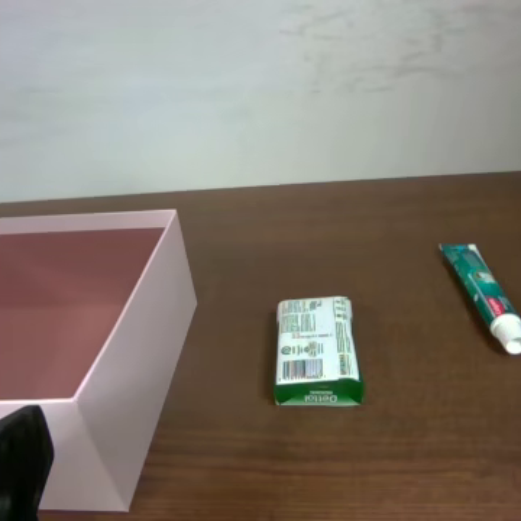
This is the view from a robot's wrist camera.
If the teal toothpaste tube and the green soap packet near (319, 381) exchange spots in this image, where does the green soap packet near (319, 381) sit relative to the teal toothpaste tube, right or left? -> right
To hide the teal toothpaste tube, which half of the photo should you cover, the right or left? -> right
